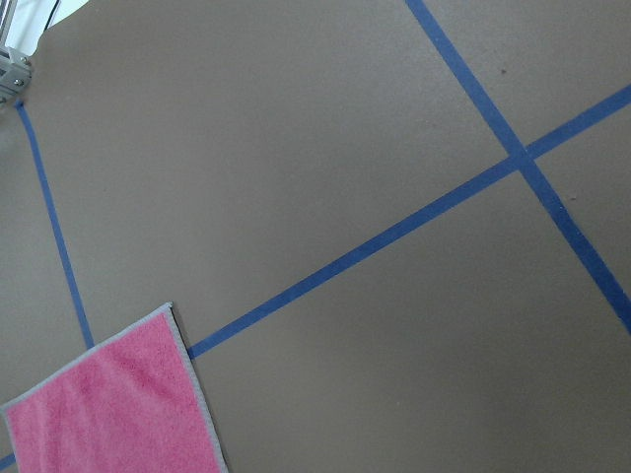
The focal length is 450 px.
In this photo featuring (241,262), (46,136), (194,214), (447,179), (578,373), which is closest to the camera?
(578,373)

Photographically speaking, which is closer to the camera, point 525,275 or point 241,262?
point 525,275

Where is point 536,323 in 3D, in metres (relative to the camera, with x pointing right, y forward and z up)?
(0.133, 0.274, -0.054)

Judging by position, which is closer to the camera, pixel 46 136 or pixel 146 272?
pixel 146 272

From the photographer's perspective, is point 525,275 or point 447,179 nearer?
point 525,275

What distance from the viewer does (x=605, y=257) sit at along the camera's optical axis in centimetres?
26.4

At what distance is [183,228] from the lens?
0.399 m

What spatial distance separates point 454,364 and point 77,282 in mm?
360

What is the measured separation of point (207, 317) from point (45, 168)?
273 millimetres

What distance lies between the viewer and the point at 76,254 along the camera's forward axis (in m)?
0.453

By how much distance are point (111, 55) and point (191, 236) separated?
22.9cm

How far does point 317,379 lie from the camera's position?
0.328 metres

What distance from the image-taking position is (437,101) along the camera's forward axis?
320 millimetres

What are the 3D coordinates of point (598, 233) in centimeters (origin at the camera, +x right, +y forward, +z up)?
(16.7, 26.7, 0.1)

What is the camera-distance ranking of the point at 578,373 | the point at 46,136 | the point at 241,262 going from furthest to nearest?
1. the point at 46,136
2. the point at 241,262
3. the point at 578,373

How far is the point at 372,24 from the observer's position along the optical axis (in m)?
0.350

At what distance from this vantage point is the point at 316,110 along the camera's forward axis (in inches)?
14.15

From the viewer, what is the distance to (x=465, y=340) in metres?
0.290

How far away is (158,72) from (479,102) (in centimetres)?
30.3

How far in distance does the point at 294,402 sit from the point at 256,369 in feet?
0.129

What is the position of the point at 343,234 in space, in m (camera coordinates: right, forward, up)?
(0.021, 0.335, 0.001)

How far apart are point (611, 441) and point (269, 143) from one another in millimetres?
304

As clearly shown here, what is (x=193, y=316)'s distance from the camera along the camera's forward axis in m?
0.381
